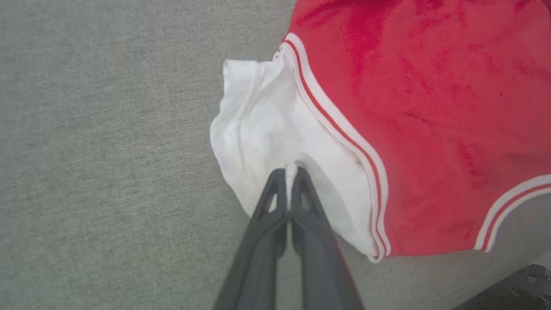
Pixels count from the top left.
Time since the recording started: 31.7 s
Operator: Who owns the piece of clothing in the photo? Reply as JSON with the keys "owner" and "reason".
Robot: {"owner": null, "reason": "The photo doesn't show who owns it, so I can't tell."}
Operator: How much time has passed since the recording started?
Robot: 31.7 seconds
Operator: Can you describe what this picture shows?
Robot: A dark two-fingered gripper reaches over a red and white piece of clothing with striped trim, lying on a plain grey surface.
Operator: Which is the far one, pixel x=369, y=46 or the point at x=268, y=127?
Robot: pixel x=369, y=46
Operator: I need to know: is pixel x=409, y=21 over 4 in from the camera? Reply YES or NO.
Robot: YES
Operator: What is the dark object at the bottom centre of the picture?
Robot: It is a robot or hand-held gripper with two fingers.
Operator: From this vantage point, how far off is pixel x=494, y=123 in inches? No need to be exact.
Robot: 8
